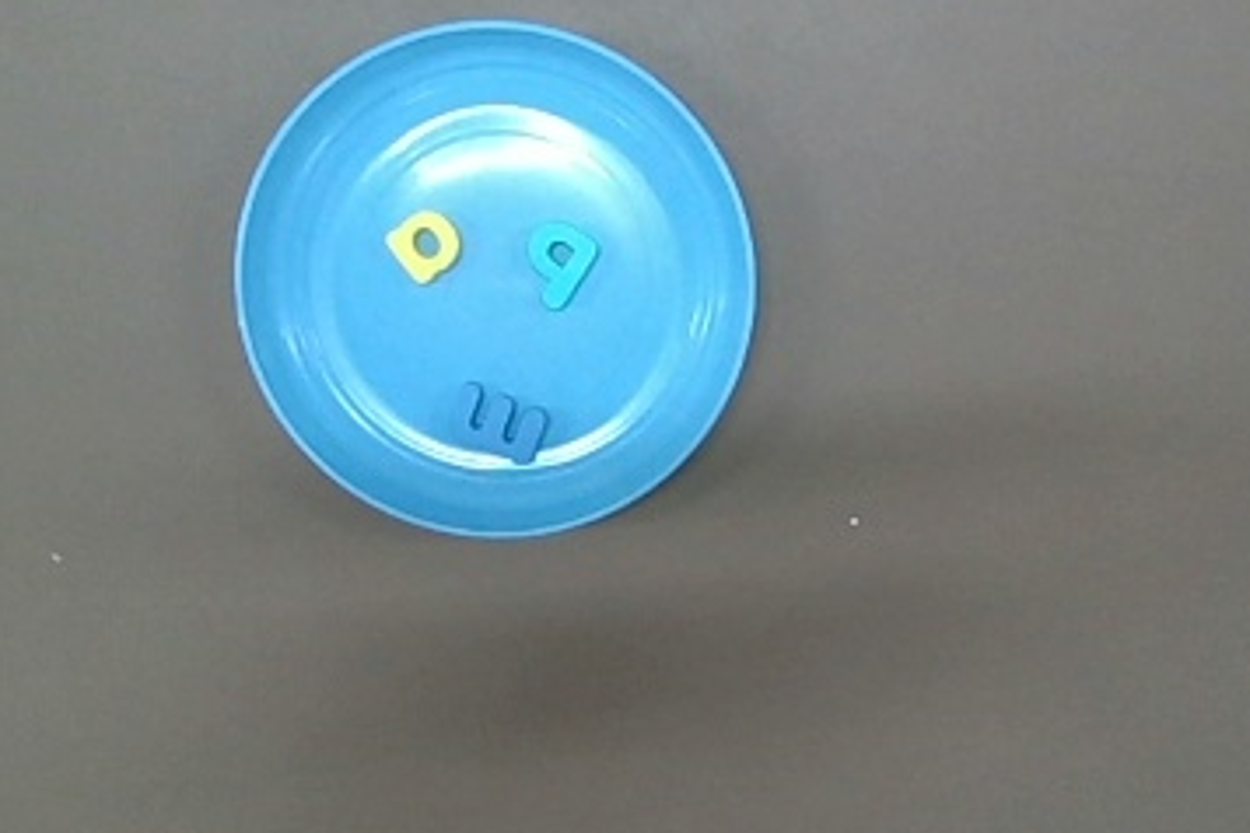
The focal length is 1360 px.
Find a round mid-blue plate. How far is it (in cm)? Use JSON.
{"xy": [320, 372], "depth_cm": 53.0}
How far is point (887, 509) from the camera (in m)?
0.559
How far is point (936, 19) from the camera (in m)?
0.533
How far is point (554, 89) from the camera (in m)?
0.524
